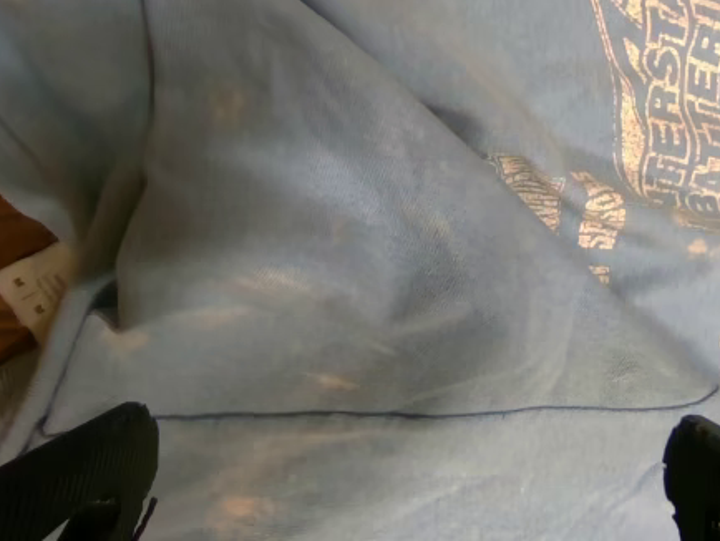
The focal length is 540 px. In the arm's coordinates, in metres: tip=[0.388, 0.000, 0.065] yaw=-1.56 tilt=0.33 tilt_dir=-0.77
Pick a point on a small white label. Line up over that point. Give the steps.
Small white label: pixel (32, 281)
Where the gripper would land: (359, 308)
Offset right in the picture: about -0.086 m
Offset up in the picture: about 0.012 m
Picture right, in the arm's axes = (cos(yaw), sin(yaw)) = (cos(-1.56), sin(-1.56)) = (0.011, -1.000)
Picture up, in the arm's axes = (-sin(yaw), cos(yaw)) = (1.000, 0.011)
Move = offset right * picture right + offset up * picture up = -0.086 * (0.011, -1.000) + 0.012 * (1.000, 0.011) = (0.011, 0.086) m
New position = tip + move = (0.388, 0.000) + (0.011, 0.086) = (0.399, 0.086) m
Length of the move = sqrt(0.011^2 + 0.086^2) = 0.087 m
Already lined up (within 0.02 m)? 0.087 >= 0.02, so no
